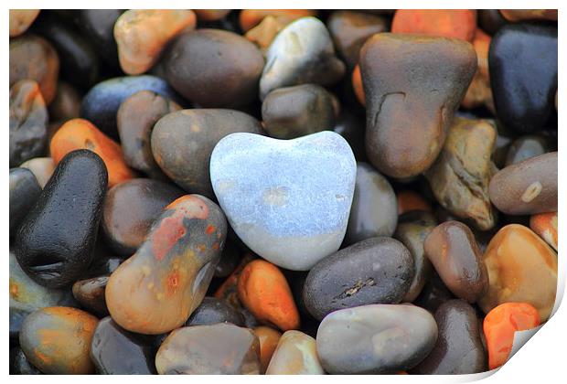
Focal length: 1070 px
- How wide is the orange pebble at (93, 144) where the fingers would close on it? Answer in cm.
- about 1.6 centimetres
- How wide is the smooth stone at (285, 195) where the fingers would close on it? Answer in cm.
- about 4.1 centimetres
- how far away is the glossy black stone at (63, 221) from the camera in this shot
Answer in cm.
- about 28.6 centimetres
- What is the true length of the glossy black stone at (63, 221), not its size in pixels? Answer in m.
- about 0.038 metres
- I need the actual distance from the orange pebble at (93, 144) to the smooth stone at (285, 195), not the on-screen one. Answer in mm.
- about 61 millimetres
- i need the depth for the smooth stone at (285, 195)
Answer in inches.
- about 11.3 inches
